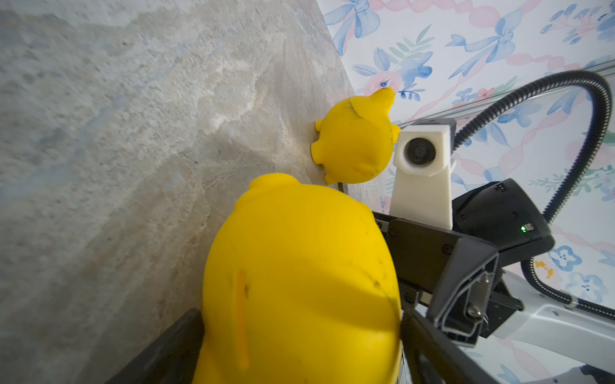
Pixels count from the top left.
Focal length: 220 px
From the jaws, how far left or right is the piggy bank at (x=353, y=147)?
61 mm right
if the hand moves 100 mm straight ahead, does it still fall short of the piggy bank at (x=353, y=147)
yes
